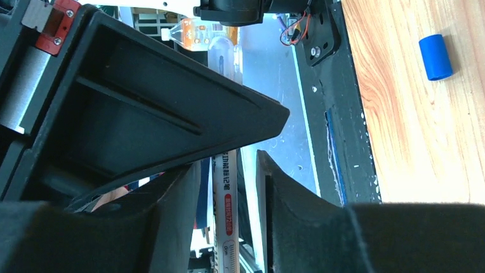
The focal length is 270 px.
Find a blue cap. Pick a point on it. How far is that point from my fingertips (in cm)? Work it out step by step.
Where the fingertips would meet: at (228, 154), depth ~ 14.9 cm
Blue cap: at (435, 56), depth ~ 19.5 cm
Ahead = object depth - fingertip depth = 19.5 - 14.9 = 4.6 cm
Right of the fingertips ~ 14.7 cm
Down from the fingertips ~ -6.4 cm
Distance = sqrt(ahead**2 + right**2 + down**2) = sqrt(4.6**2 + 14.7**2 + (-6.4)**2) = 16.7 cm
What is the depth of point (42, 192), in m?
0.100
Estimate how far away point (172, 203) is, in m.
0.087
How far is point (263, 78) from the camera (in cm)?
58.6
